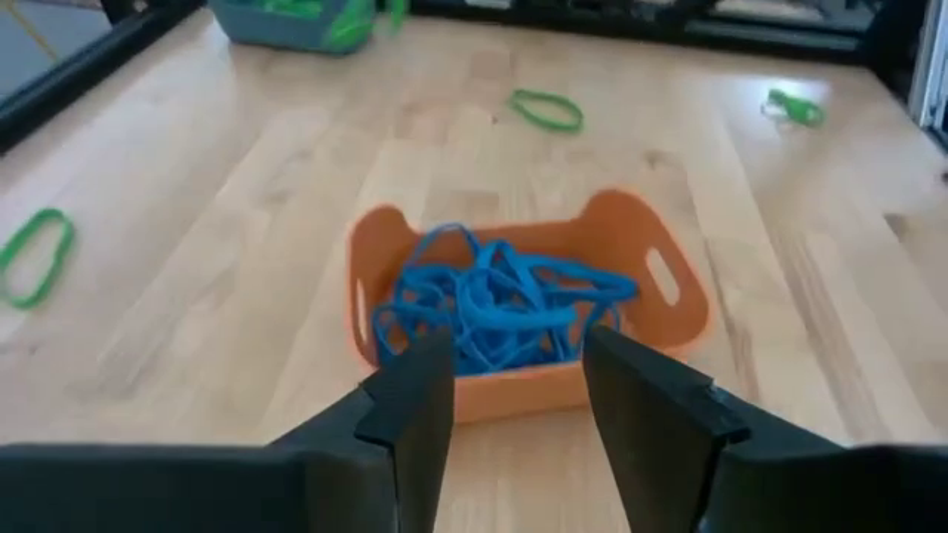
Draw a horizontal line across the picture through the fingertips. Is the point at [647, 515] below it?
Yes.
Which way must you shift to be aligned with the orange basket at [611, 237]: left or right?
Right.
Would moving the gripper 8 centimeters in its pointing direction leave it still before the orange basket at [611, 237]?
Yes.
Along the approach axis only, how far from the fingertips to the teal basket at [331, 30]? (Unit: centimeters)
Approximately 38.2 centimeters.
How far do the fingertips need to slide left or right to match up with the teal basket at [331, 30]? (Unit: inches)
5.7 inches to the left.
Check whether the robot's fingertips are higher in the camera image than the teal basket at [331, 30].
No.
